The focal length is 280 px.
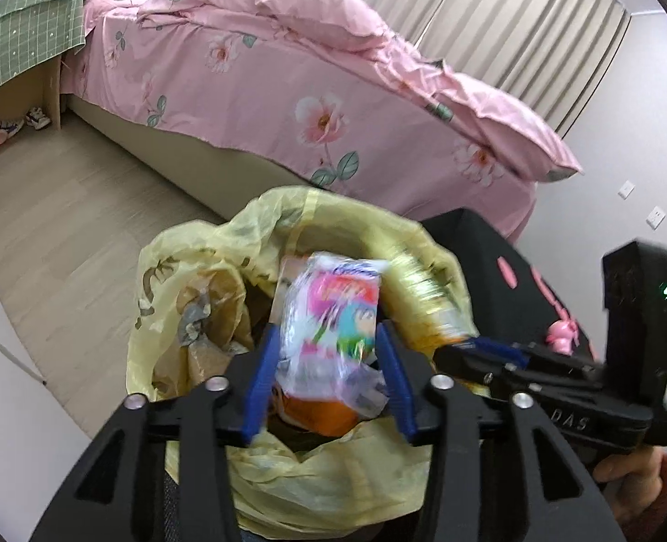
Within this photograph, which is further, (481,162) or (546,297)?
(481,162)

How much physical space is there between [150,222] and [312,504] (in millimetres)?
847

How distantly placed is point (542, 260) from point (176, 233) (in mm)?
1786

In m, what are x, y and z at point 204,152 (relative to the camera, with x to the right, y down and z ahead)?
(-0.345, -0.314, 0.647)

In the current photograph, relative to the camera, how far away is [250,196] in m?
0.687

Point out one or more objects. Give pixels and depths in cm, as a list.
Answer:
- yellow trash bag (178, 319): 12.2 cm

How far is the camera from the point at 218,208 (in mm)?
758

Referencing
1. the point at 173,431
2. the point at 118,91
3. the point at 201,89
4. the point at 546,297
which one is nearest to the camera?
the point at 173,431

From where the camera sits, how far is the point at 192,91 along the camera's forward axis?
543 mm

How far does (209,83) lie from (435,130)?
0.531m

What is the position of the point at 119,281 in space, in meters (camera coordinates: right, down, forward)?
(-0.546, 0.030, 0.566)

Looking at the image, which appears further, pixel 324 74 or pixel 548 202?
pixel 548 202

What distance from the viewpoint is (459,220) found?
0.371m

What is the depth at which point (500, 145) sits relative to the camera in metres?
0.415

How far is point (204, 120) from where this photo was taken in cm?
58.6

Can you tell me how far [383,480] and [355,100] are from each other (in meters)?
0.553

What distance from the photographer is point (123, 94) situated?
0.594 meters

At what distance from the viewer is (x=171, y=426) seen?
0.203 feet
